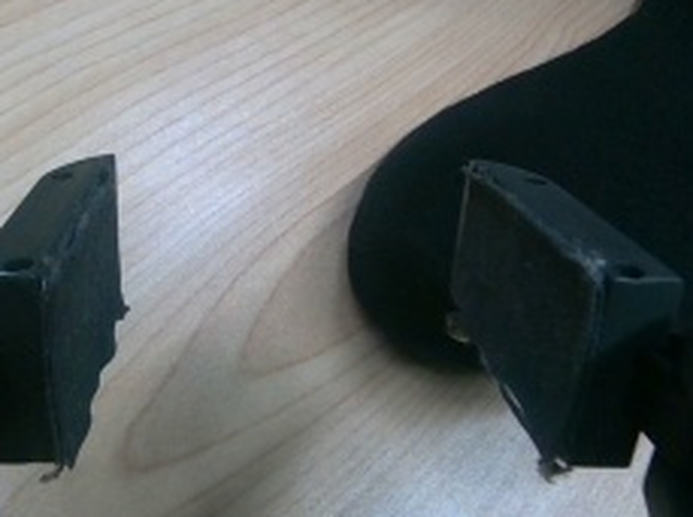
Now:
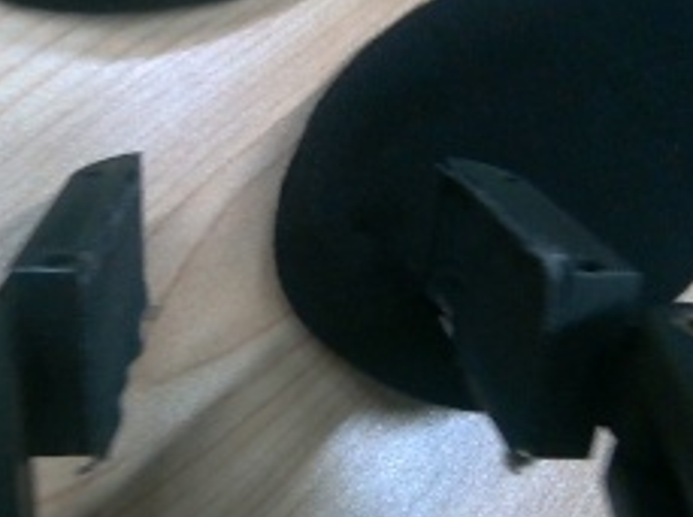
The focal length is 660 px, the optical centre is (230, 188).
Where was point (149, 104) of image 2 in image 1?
[243, 170]
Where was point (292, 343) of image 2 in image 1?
[365, 351]
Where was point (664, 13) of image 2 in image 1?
[649, 115]
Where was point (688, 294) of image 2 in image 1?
out of view
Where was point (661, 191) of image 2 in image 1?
[662, 250]
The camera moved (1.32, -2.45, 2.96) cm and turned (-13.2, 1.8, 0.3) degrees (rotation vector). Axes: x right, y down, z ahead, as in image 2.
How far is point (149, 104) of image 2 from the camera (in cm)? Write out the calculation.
In image 1: (243, 170)
Lens distortion: small
With the camera's turn undone = (243, 170) rotated by (13.2, -1.8, -0.3) degrees = (222, 14)
Disparity in y = 14 - 104 = -90 px
Pixels from centre = 14 - 188 = -174 px
Depth = (focal length * move down - pixels from centre * move ahead) / disparity = (660 * (-2.45) - (-174) * 2.96) / (-90) = (-1617 - (-515.04)) / (-90) = -1101.96 / (-90) = 12.2 cm
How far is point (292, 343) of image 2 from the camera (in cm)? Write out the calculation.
In image 1: (365, 351)
Lens distortion: small
With the camera's turn undone = (365, 351) rotated by (13.2, -1.8, -0.3) degrees = (340, 195)
Disparity in y = 195 - 343 = -148 px
Pixels from centre = 195 - 188 = 7 px
Depth = (focal length * move down - pixels from centre * move ahead) / disparity = (660 * (-2.45) - 7 * 2.96) / (-148) = (-1617 - 20.72) / (-148) = -1637.72 / (-148) = 11.1 cm
